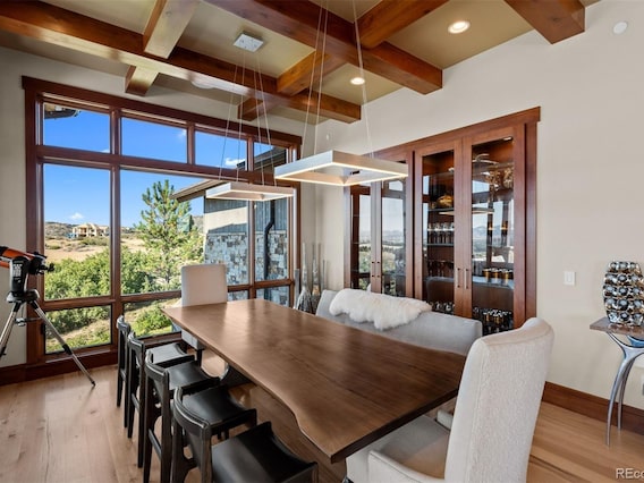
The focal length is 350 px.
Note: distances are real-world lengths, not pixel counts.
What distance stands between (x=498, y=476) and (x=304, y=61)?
3.55 meters

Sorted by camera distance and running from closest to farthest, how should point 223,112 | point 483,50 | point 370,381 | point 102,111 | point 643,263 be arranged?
point 370,381 → point 643,263 → point 483,50 → point 102,111 → point 223,112

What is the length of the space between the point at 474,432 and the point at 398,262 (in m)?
3.24

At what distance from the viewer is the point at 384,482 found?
126cm

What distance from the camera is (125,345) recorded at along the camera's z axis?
99.7 inches

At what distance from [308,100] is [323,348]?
3118 millimetres

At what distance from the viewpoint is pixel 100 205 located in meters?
3.95

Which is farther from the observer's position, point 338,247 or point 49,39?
point 338,247

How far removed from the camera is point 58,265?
3.73 metres

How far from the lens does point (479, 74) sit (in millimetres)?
3430

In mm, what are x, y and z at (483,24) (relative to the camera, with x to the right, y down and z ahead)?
(1370, -1838, 2929)

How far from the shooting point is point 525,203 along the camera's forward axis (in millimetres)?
3073

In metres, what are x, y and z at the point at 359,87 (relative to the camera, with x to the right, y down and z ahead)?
(0.46, -1.87, 4.22)

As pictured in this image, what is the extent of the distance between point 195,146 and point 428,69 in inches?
116

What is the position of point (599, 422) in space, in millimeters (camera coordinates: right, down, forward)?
(2108, 1374, 2616)

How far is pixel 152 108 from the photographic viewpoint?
415 centimetres

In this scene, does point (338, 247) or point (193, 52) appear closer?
point (193, 52)

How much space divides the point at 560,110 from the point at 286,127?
359 centimetres

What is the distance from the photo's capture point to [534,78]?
3.03 m

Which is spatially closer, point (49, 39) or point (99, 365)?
point (49, 39)

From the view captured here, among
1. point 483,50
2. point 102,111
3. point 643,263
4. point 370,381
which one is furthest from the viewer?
point 102,111

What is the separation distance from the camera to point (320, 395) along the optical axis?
1.50 meters

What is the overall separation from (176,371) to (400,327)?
163 centimetres
